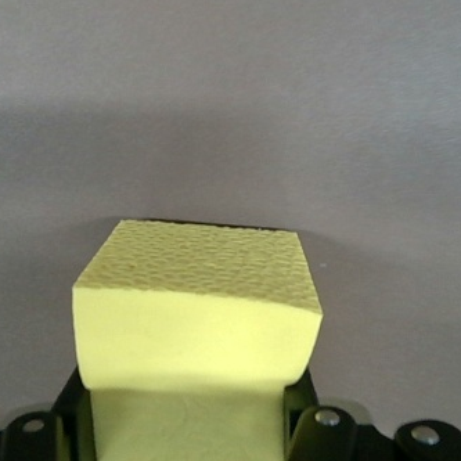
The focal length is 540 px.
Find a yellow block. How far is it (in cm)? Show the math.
Pixel: (200, 316)
Endpoints: (79, 364), (306, 364)
Apparent size = 306 - 79 = 227 px
True size ≈ 5.5 cm
Depth = focal length · true size / apparent size = 540 · 5.5 / 227 = 13.1 cm
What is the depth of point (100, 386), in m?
0.131
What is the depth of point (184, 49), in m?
0.188
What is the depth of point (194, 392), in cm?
13.0
